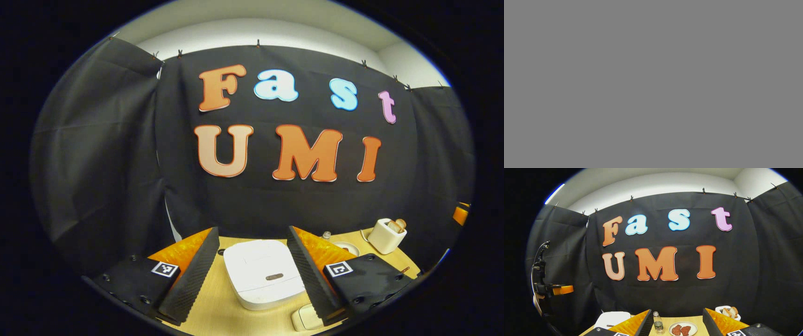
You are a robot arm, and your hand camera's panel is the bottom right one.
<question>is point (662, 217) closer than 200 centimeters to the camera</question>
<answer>yes</answer>
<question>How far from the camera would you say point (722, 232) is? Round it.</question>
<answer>72 centimeters</answer>
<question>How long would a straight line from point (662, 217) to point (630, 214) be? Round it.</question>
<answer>33 centimeters</answer>
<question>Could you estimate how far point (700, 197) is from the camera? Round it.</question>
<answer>80 centimeters</answer>
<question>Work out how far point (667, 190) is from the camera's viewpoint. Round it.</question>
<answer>92 centimeters</answer>
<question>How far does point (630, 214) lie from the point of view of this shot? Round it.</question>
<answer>97 centimeters</answer>
